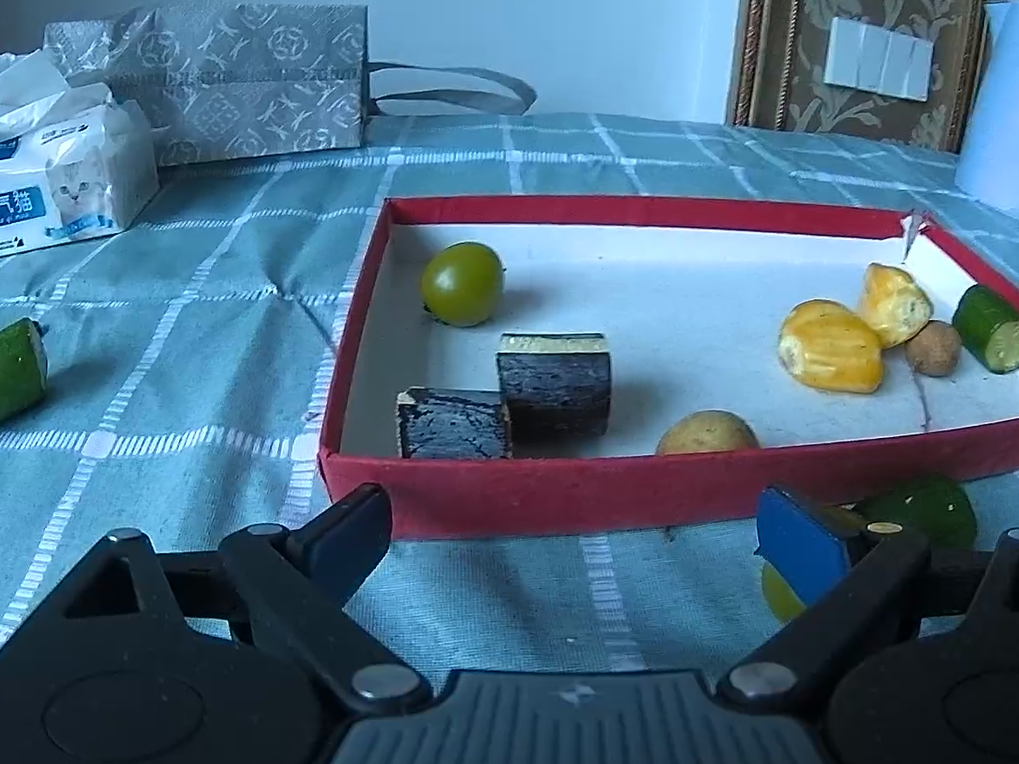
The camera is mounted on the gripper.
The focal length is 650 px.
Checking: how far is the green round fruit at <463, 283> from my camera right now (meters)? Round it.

Somewhere near 0.26 m.

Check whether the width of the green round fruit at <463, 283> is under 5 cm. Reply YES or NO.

YES

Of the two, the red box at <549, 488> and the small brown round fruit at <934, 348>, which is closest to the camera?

It's the red box.

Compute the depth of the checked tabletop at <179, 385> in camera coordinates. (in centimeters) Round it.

Approximately 22 cm.

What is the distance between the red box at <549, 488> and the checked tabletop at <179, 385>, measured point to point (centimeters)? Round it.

approx 16 cm

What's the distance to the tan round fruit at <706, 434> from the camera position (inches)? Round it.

Maybe 7 in.

